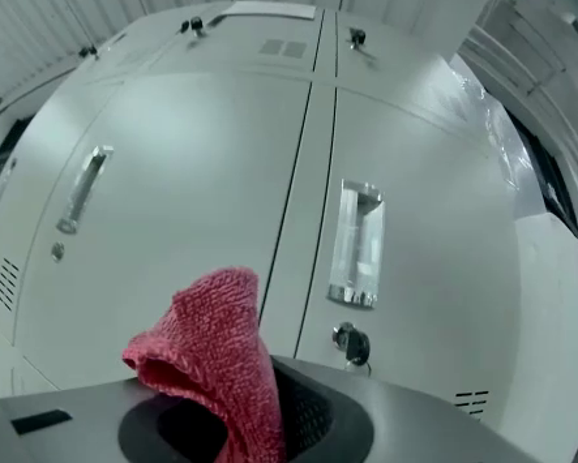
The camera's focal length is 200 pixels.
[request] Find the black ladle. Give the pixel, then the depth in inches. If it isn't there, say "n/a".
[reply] n/a
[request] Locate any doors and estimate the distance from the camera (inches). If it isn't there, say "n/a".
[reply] (200, 192), 6.4 inches
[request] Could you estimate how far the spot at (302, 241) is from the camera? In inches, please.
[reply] Roughly 6.3 inches.
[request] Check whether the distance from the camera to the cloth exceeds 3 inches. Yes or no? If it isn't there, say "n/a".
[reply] No
